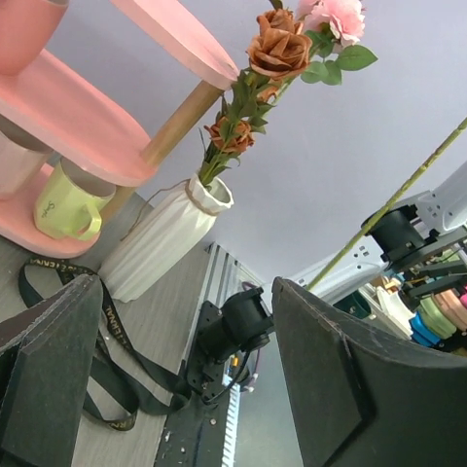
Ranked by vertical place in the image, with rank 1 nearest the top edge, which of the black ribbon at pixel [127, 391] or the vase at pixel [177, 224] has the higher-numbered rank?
the black ribbon
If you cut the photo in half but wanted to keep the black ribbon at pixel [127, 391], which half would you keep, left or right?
left
